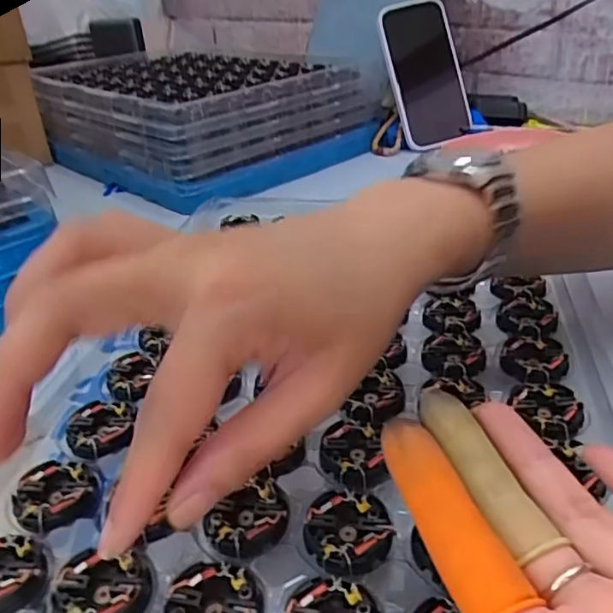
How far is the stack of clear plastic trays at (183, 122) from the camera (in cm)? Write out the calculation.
Edge pixels: (45, 131), (375, 131)
Physical size ~ 38.5 cm
Size in the image = 375 - 45 = 330 px
Focal length ~ 590 px
Depth = focal length * physical size / size in the image = 590 * 38.5 / 330 = 68.8 cm
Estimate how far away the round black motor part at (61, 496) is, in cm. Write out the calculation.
Edge pixels: (10, 497), (101, 497)
Physical size ~ 3.7 cm
Size in the image = 101 - 10 = 91 px
Depth = focal length * physical size / size in the image = 590 * 3.7 / 91 = 24.0 cm
